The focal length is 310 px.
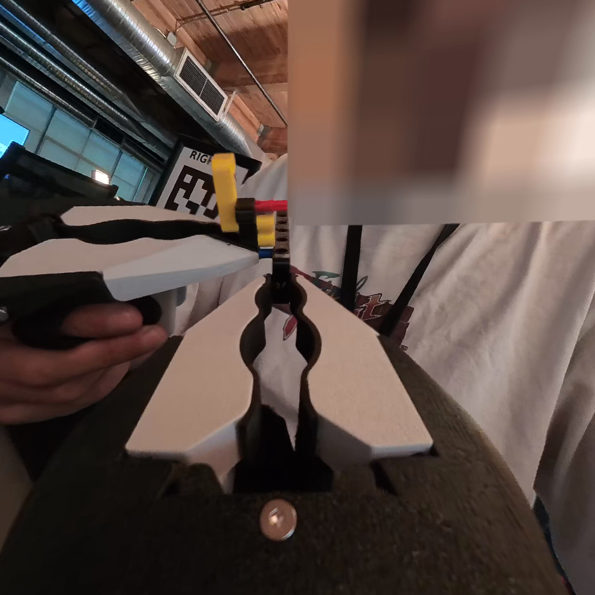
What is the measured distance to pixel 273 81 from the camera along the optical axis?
3.54 metres

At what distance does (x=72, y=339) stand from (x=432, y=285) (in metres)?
0.27

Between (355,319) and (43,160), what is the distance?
1455mm

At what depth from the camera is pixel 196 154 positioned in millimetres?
753

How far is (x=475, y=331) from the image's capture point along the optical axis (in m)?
0.26

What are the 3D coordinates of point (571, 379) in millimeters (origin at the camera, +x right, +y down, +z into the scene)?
(207, 63, 243)

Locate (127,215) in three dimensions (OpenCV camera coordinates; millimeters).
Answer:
(-84, -41, 150)

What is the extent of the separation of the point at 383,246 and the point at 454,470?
0.28 meters

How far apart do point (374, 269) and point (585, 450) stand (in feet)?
0.68

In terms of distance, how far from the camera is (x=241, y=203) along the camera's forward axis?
0.435ft

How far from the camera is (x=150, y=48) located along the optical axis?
310.4 cm

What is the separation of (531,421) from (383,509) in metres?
0.25

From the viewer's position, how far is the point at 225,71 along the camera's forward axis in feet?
13.15

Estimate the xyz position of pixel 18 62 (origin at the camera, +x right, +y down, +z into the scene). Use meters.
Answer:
(-4.350, -3.650, 4.710)

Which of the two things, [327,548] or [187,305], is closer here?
[327,548]

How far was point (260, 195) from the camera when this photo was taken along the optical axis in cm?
40.4

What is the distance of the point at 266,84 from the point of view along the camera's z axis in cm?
363.9

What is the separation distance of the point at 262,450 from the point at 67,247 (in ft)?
0.66

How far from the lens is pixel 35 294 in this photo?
11.0cm

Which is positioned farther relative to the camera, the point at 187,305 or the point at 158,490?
the point at 187,305

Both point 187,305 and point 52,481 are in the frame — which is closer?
point 52,481
